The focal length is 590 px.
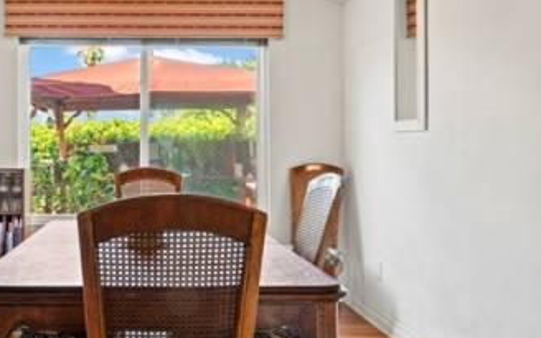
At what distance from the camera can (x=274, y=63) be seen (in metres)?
4.69

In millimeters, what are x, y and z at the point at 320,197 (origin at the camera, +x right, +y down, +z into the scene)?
(184, 114, 2522)

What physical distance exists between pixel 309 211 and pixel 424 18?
4.79ft

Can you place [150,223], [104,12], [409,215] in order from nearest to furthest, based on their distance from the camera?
[150,223] → [409,215] → [104,12]

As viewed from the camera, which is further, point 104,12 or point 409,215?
point 104,12

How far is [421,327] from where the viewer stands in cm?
348

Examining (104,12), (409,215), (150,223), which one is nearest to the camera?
(150,223)

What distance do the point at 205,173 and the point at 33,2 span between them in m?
1.88

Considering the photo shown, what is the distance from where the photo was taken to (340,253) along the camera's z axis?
459cm

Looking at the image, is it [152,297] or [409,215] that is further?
[409,215]

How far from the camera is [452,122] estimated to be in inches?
124

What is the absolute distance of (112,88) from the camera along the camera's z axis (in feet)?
14.6

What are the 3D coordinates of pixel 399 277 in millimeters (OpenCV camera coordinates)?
(730, 649, 3778)

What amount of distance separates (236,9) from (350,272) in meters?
2.16

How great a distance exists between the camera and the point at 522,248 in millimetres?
2619

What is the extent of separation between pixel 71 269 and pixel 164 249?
61 cm

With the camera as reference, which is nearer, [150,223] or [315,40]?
[150,223]

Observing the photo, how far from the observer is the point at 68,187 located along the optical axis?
4398 mm

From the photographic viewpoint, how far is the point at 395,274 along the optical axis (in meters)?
3.84

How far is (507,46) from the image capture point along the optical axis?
271 cm

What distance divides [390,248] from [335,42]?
1.75 metres

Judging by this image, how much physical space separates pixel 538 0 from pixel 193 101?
104 inches

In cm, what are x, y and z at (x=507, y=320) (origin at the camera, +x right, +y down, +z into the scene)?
(94, 63, 272)
